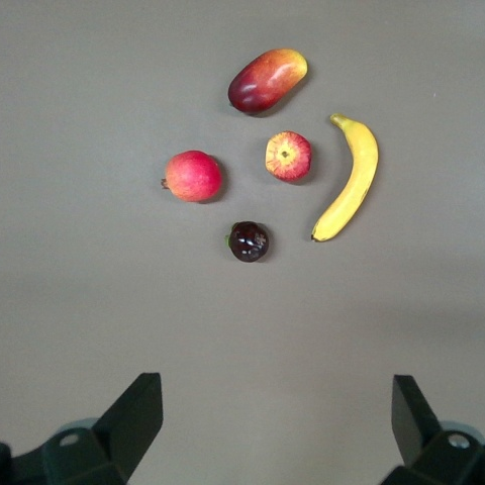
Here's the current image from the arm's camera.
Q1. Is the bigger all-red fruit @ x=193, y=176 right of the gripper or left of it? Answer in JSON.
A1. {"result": "left"}

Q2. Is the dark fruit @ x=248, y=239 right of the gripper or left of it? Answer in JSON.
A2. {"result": "left"}

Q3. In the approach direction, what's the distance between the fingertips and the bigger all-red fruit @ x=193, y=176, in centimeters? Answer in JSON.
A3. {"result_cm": 39.9}

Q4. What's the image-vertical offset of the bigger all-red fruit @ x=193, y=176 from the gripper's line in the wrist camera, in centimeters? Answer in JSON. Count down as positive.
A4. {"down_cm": -12.7}

